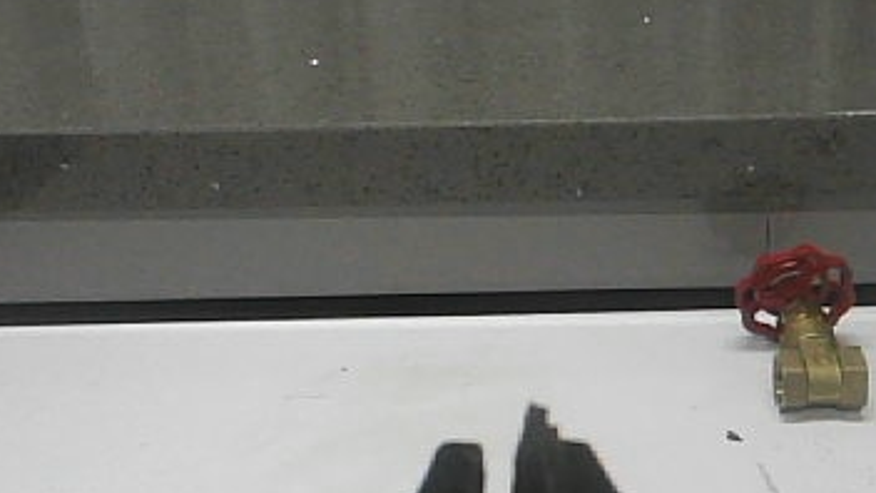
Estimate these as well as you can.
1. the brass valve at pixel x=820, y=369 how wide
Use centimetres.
~3.3 centimeters
